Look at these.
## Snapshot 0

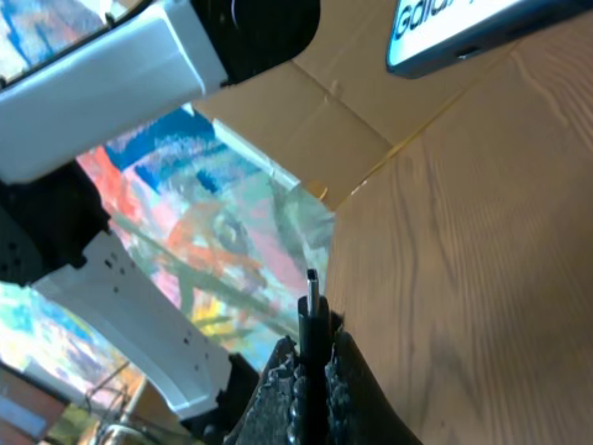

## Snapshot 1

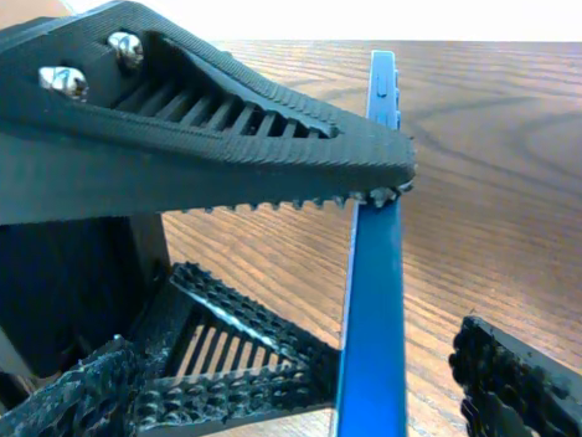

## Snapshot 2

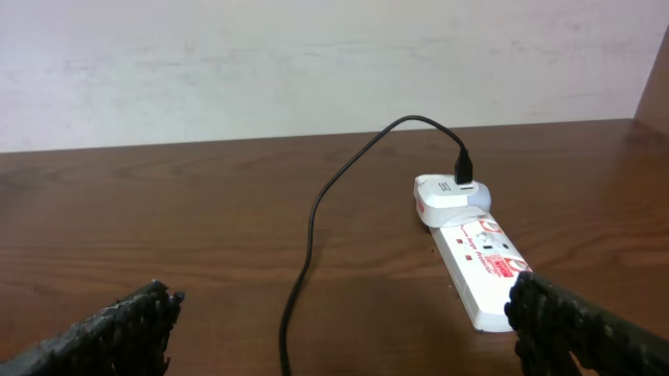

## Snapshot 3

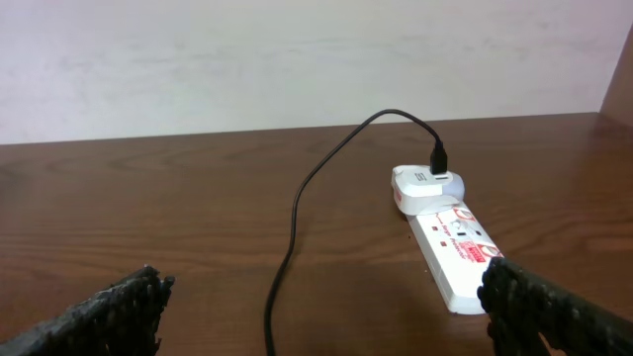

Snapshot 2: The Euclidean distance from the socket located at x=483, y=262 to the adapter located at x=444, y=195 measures 0.07 metres.
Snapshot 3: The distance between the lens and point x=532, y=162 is 0.47 metres.
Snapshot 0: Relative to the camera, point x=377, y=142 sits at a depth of 0.81 metres.
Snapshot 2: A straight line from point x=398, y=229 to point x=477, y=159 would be 0.22 metres long.
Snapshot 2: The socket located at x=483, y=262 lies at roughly 0.29 metres from the camera.
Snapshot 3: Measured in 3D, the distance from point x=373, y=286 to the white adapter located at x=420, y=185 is 0.11 metres.
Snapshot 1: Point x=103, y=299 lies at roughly 0.12 metres from the camera.
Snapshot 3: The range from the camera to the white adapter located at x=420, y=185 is 0.33 metres.
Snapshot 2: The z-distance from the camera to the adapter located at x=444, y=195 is 0.33 metres.
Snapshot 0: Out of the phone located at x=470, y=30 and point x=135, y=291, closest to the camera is the phone located at x=470, y=30.
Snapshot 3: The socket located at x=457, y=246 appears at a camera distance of 0.29 metres.
